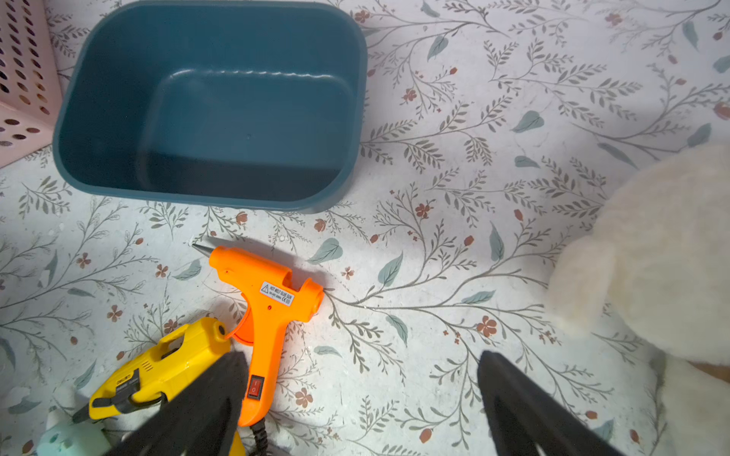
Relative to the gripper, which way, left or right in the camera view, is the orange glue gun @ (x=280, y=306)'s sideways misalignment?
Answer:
left
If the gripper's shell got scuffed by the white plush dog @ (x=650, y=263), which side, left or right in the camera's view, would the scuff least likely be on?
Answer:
left
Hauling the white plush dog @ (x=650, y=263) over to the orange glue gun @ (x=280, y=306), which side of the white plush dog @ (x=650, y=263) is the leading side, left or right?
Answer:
left
